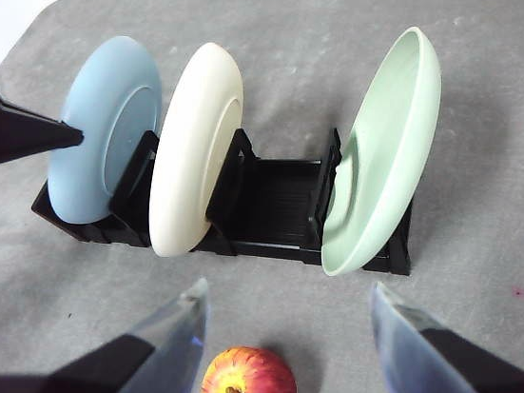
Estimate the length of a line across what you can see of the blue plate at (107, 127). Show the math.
True size ≈ 18.4 cm
Edge pixels: (56, 213), (145, 50)
Size in pixels = sqrt((145 - 56)^2 + (213 - 50)^2) = 186 px
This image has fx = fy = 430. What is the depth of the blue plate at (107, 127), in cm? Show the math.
Depth = focal length * true size / size in pixels = 430 * 18.4 / 186 = 42.5 cm
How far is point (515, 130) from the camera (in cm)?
42.2
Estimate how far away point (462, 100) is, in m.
0.46
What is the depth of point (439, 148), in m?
0.44
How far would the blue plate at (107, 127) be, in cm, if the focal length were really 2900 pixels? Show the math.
Depth = focal length * true size / size in pixels = 2900 * 18.4 / 186 = 286.9 cm
